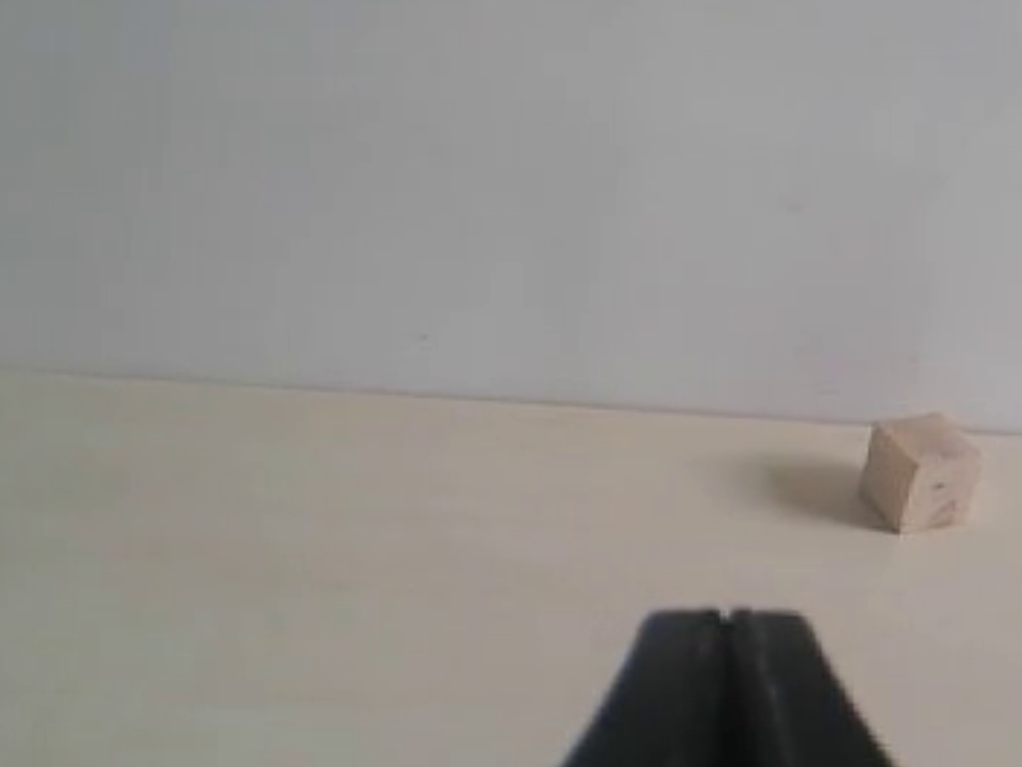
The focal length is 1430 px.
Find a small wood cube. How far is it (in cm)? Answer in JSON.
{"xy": [918, 466], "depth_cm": 67.0}
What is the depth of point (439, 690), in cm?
55.4
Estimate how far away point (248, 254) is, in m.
0.681
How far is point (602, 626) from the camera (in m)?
0.599
